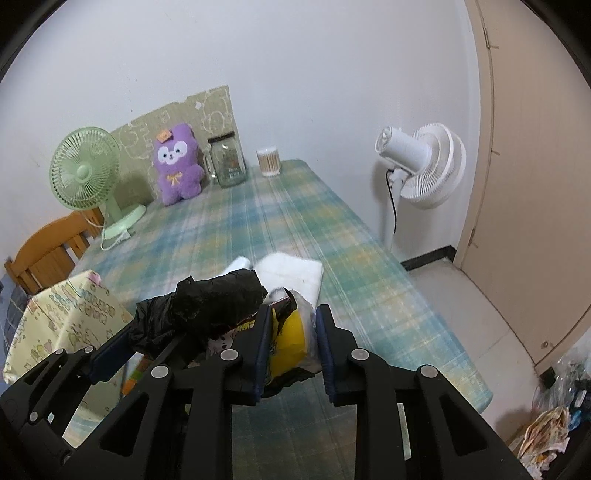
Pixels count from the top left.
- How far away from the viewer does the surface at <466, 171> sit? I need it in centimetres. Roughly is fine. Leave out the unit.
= 82
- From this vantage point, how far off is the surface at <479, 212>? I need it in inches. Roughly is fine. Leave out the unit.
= 33
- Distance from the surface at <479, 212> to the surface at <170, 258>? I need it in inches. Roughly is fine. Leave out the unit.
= 50
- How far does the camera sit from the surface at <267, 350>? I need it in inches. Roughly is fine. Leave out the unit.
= 4
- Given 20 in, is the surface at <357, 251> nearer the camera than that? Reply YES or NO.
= YES.
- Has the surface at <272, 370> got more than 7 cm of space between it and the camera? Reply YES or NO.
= YES.
